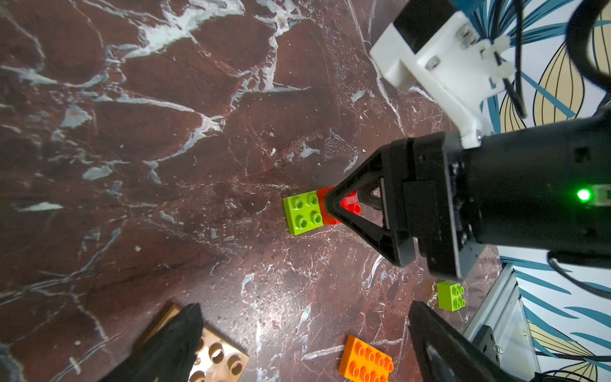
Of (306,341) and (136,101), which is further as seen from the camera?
(306,341)

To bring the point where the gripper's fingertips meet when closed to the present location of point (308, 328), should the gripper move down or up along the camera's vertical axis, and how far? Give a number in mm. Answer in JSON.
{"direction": "down", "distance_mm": 65}

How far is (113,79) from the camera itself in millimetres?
136

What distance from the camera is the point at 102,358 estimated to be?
118mm

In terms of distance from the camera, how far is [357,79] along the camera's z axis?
0.28 m

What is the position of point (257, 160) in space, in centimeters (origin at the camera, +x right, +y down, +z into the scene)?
(-4.1, -2.4, 18.4)

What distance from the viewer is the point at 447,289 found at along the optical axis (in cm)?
30.8

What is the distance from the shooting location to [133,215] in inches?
5.25

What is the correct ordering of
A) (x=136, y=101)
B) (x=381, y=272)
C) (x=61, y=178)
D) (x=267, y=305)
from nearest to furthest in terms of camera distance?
(x=61, y=178)
(x=136, y=101)
(x=267, y=305)
(x=381, y=272)

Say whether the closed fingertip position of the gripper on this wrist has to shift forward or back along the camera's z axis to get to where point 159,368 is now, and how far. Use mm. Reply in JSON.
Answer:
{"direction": "back", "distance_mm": 27}

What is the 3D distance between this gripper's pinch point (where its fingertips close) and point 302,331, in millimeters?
113

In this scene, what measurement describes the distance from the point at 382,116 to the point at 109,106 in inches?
11.30

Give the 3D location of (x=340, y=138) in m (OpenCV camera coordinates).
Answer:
(0.041, -0.055, 0.244)

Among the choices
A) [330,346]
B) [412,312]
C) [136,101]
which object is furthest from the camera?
[330,346]

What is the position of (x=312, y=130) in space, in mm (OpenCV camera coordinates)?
(9, -58, 223)

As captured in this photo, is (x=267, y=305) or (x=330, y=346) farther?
(x=330, y=346)

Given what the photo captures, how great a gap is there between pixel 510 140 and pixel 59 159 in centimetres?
23.6

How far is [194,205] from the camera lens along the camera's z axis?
153 millimetres

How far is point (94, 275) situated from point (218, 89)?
141 mm

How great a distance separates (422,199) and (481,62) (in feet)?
0.26

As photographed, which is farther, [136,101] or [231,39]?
[231,39]

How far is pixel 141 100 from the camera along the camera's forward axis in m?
0.14

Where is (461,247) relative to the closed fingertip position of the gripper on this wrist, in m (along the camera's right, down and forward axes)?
(0.075, -0.025, 0.006)

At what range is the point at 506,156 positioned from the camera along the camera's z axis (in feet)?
0.33

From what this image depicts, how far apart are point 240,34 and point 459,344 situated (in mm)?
240

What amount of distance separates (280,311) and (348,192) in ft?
0.36

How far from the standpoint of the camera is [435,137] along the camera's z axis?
9.9 cm
